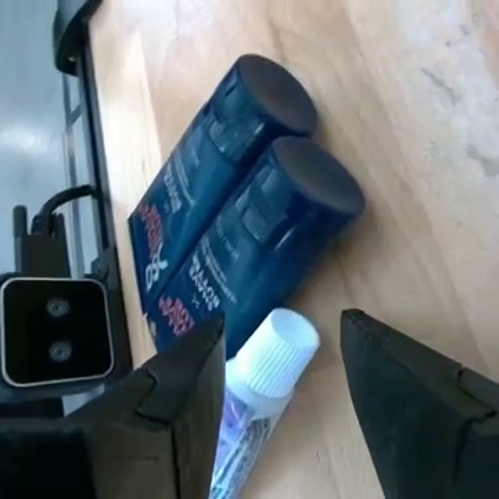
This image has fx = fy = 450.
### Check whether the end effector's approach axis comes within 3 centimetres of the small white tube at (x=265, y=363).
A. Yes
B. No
A. Yes

